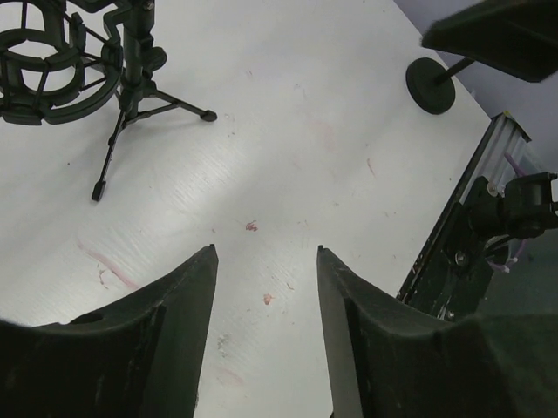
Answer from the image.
How far should you strafe to line up with the tripod in centimeters?
10.3cm to the left.
Give me the range from the camera to the tripod. Report lengths in centimeters.
27.0cm.
